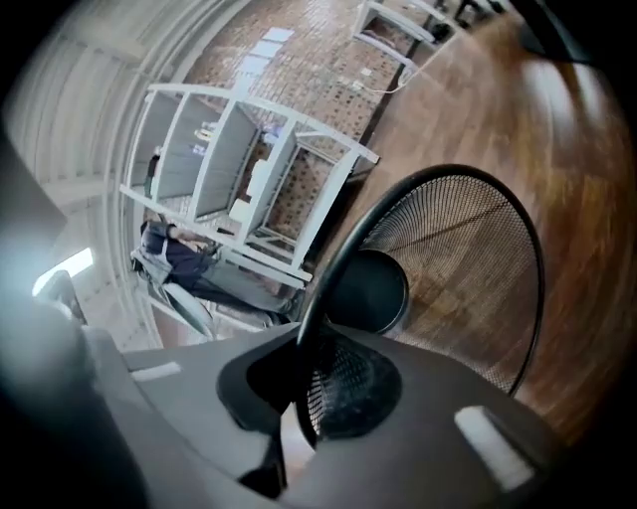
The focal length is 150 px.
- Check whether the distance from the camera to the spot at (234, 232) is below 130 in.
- yes
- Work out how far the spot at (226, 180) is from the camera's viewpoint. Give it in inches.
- 42.0 in from the camera.
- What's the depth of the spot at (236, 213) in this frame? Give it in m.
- The camera is 0.906 m from the spot at (236, 213).
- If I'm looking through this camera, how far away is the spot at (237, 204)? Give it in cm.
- It's roughly 90.6 cm from the lens.
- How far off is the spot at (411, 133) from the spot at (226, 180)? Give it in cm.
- They're about 131.7 cm apart.
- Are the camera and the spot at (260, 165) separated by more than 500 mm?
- yes
